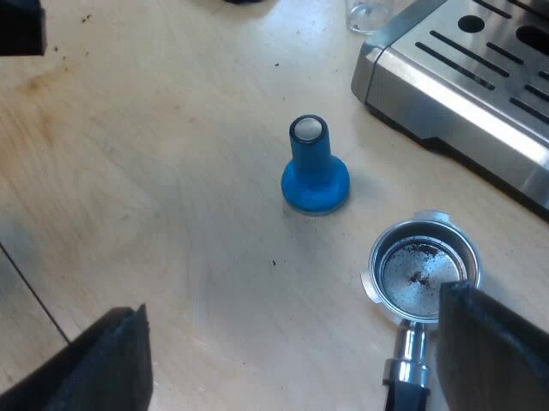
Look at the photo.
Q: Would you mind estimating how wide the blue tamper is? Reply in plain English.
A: 0.043 m, roughly.
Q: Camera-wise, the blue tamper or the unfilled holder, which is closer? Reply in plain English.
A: That's the unfilled holder.
